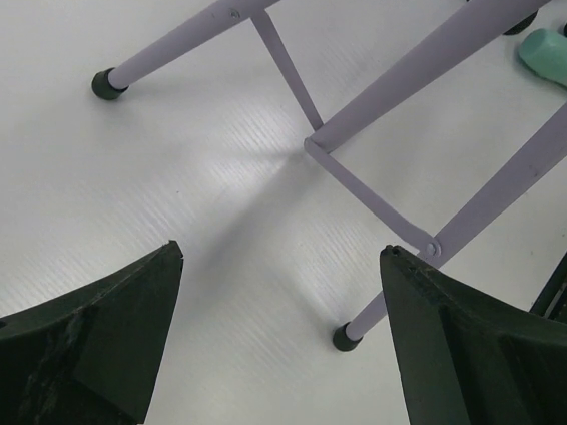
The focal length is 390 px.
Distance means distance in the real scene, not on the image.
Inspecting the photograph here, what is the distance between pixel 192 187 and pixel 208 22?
0.136m

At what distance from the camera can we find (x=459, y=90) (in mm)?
409

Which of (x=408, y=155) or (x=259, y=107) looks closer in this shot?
(x=259, y=107)

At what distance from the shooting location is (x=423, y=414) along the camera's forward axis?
10.3 centimetres

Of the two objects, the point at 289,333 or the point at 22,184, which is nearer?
the point at 22,184

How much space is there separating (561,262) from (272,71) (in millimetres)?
376

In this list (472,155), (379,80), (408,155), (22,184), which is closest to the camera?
(379,80)

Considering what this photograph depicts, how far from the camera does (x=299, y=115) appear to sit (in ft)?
1.117

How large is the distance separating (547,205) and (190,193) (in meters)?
0.390

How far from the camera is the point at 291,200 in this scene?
12.84 inches

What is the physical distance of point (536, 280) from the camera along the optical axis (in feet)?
1.332

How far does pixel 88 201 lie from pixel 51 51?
0.113m

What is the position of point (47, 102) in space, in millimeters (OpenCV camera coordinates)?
(-165, -77, 277)

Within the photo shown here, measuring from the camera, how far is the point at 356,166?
1.154 feet

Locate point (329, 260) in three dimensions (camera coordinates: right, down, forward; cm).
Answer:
(3.8, 4.0, 32.9)

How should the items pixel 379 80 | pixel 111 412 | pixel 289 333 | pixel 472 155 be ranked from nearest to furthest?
pixel 111 412 → pixel 379 80 → pixel 289 333 → pixel 472 155

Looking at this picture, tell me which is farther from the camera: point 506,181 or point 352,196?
point 352,196

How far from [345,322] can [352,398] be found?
2.38 inches

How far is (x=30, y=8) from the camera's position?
0.283 metres

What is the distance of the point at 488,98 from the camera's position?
0.422m

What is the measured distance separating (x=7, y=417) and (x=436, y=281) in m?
0.094

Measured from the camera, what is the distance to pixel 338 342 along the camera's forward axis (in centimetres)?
31.4

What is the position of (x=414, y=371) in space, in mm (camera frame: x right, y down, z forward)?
(37, 45, 110)
